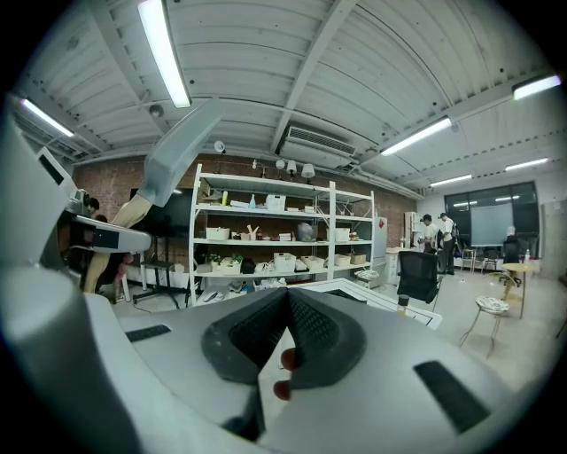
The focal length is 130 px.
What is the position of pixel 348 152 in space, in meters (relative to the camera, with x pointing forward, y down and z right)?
(2.155, -1.289, 1.130)

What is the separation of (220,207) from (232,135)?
160.8 centimetres

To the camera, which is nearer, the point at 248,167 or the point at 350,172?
the point at 248,167

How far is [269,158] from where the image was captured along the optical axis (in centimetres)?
244.4

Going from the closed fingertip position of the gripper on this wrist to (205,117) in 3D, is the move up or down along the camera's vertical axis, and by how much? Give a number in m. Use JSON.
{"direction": "up", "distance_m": 0.208}

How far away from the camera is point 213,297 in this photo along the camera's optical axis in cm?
161.9

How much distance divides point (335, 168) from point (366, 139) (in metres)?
0.97

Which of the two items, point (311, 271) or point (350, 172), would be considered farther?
point (350, 172)

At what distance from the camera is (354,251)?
283.3 cm

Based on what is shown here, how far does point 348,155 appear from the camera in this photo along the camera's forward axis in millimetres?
2375

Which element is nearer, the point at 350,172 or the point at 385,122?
the point at 385,122

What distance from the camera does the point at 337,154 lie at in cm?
229.1

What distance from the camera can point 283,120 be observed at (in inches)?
63.82

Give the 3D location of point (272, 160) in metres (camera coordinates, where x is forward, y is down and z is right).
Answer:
(2.504, -1.261, -0.284)

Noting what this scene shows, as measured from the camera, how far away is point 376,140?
6.660 feet

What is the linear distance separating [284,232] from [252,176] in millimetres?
1257

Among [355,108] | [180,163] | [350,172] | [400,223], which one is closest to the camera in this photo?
[180,163]

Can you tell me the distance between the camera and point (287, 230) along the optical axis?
255.5 centimetres

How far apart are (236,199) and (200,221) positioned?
2.432 feet

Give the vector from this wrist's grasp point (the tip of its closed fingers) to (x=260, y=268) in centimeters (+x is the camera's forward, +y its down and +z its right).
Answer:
(172.4, 58.4, -36.0)

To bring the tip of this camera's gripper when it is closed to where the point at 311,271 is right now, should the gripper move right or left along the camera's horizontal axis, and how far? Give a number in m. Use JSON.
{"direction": "right", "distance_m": 0.373}

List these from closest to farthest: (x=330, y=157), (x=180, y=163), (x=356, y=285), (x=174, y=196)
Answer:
(x=180, y=163) → (x=356, y=285) → (x=174, y=196) → (x=330, y=157)

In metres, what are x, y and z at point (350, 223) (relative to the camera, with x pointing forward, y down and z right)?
(2.932, -0.011, 1.477)

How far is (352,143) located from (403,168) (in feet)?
6.38

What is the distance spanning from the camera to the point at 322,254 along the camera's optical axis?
2.67 m

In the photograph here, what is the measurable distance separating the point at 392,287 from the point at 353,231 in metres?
1.55

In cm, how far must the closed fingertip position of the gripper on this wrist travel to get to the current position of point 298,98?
191.6
